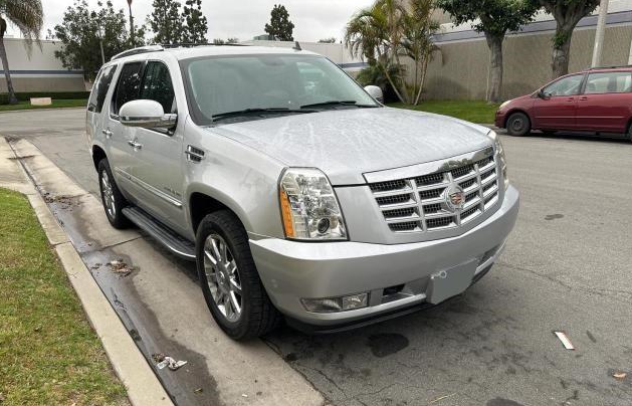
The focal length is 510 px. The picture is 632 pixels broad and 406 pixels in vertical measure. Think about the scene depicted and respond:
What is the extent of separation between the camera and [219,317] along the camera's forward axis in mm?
3425

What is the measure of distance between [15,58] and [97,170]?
50851mm

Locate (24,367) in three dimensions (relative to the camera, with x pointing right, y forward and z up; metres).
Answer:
(-1.63, 2.83, -0.92)

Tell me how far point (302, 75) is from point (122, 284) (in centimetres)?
241

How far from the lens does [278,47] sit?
4617mm

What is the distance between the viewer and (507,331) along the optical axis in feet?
11.0

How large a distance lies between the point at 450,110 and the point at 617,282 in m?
16.7

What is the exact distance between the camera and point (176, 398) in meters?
2.81

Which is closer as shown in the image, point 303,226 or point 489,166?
point 303,226

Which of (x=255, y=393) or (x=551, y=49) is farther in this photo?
(x=551, y=49)

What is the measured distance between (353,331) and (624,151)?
9.27 metres

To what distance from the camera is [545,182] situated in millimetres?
7570

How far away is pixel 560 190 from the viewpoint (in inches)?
277

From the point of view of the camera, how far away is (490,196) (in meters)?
3.24

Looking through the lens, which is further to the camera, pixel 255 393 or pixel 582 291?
pixel 582 291

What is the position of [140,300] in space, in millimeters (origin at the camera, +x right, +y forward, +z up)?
(-1425, 4099, -794)

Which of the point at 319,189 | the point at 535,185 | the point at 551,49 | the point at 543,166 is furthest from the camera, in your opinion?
the point at 551,49

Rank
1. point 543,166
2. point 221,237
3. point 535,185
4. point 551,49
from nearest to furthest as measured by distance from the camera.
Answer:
point 221,237, point 535,185, point 543,166, point 551,49

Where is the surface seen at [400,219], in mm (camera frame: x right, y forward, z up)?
(449, 2694, -88)

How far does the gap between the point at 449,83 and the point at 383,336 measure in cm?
2456

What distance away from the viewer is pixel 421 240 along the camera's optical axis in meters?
2.74

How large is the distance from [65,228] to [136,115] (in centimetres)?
325

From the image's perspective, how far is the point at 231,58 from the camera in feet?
13.7
